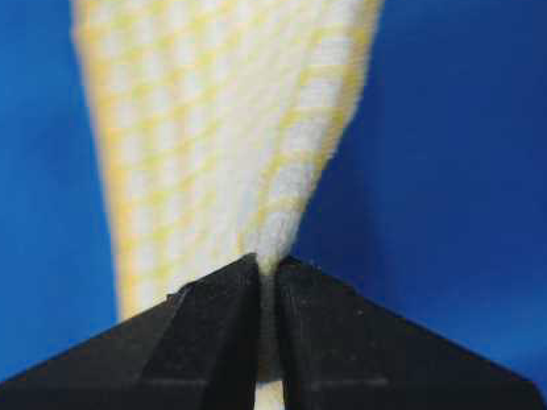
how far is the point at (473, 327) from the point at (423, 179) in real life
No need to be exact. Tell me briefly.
Estimated: 51 mm.
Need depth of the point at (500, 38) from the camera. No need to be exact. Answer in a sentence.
I'd estimate 288 mm.
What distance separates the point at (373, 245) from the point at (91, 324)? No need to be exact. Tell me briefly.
About 99 mm apart.
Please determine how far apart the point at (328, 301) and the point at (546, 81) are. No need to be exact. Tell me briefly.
About 190 mm.
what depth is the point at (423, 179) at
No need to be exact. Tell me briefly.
Roughly 281 mm.
